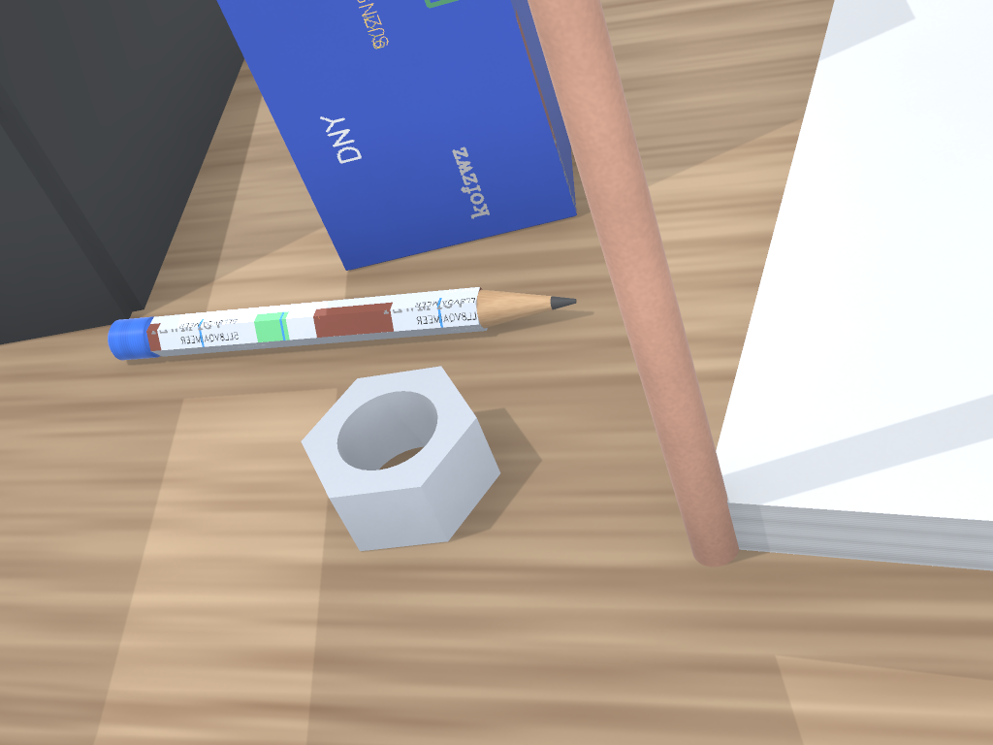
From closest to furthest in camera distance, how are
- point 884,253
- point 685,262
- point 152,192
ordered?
point 884,253
point 685,262
point 152,192

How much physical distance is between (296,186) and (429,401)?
12.6cm

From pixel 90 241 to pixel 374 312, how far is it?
0.08 metres

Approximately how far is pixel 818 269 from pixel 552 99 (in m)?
0.09

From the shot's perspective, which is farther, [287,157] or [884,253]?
[287,157]

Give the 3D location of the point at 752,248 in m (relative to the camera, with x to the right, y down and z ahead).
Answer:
(0.057, -0.028, 0.287)

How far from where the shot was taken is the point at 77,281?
1.074 ft

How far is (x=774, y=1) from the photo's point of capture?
358 millimetres

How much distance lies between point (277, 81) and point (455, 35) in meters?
0.04

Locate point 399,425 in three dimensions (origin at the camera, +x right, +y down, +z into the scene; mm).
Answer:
(-20, 11, 267)

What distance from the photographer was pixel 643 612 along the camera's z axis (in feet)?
0.74

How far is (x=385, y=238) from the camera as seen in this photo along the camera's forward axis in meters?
0.32

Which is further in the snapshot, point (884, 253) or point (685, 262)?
point (685, 262)

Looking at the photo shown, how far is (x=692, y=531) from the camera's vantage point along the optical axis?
8.80 inches

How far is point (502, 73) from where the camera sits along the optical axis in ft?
0.94

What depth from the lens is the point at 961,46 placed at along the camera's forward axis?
0.969ft

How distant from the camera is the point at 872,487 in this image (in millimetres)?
215
